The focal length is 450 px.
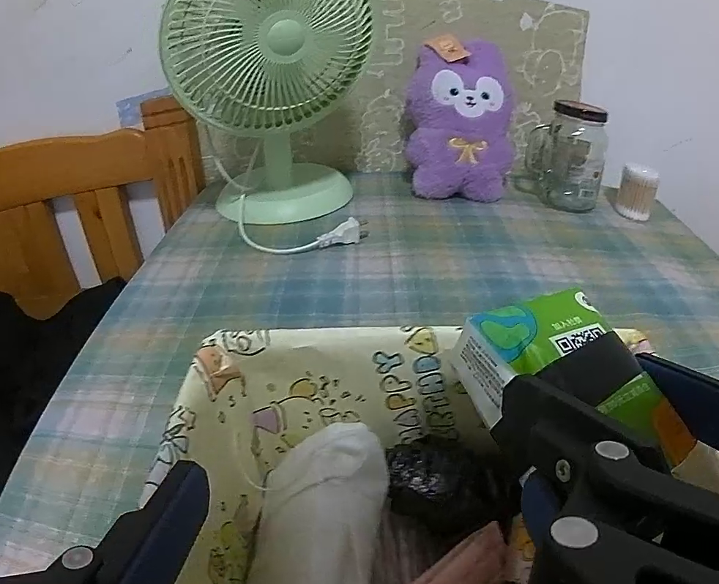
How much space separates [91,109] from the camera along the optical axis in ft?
1.862

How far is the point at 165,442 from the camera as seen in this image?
13.1cm

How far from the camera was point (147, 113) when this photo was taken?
55.3 centimetres

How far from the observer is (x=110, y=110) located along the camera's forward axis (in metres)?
0.573

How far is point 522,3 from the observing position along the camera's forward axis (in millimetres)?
500

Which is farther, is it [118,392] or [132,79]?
[132,79]

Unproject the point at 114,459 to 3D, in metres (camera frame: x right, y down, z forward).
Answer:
(-0.152, 0.099, 0.234)

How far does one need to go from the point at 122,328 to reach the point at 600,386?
35.7 centimetres

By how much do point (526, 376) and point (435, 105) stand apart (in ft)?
1.579

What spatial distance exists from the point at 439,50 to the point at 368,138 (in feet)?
0.546

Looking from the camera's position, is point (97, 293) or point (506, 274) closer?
point (506, 274)

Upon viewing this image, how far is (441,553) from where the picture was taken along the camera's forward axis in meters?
0.170

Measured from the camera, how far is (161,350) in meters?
0.322

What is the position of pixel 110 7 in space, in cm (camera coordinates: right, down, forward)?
(-35.5, -42.7, 48.5)

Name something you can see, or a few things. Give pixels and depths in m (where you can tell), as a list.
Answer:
- glass jar (573, 155)
- purple plush toy (460, 126): 0.513 m
- white cloth roll (321, 528): 0.141 m
- open fabric bin (211, 367): 0.168 m
- green fan (269, 53): 0.361 m
- plaid worktop (430, 250): 0.444 m

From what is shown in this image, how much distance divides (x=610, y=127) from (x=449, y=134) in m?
0.293

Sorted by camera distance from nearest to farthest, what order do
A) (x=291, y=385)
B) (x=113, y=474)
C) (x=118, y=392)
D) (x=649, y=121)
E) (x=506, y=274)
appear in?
(x=291, y=385)
(x=113, y=474)
(x=118, y=392)
(x=506, y=274)
(x=649, y=121)

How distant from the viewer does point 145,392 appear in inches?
11.18
